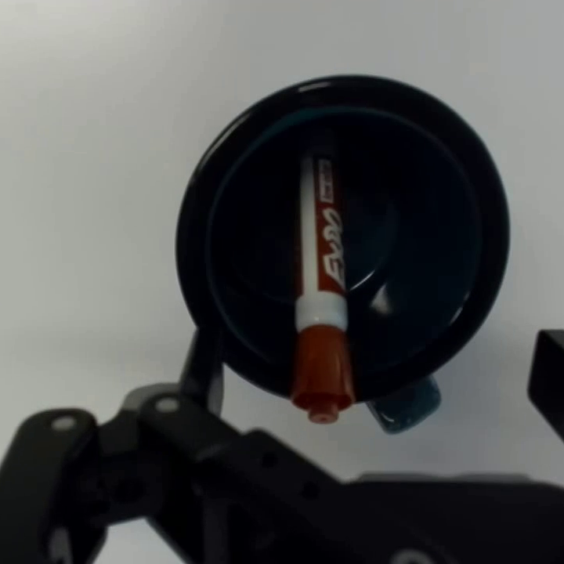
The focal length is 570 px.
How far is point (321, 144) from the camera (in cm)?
22.0
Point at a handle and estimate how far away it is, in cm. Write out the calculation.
Location: (407, 408)
Edges: (377, 420), (440, 393)
Size in pixels = √((440 − 377)² + (420 − 393)²) = 69 px
Actual size ≈ 2.5 cm
Depth = focal length × actual size ÷ size in pixels = 570 × 2.5 ÷ 69 = 20.7 cm
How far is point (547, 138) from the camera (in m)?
0.26
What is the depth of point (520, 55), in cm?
25.3
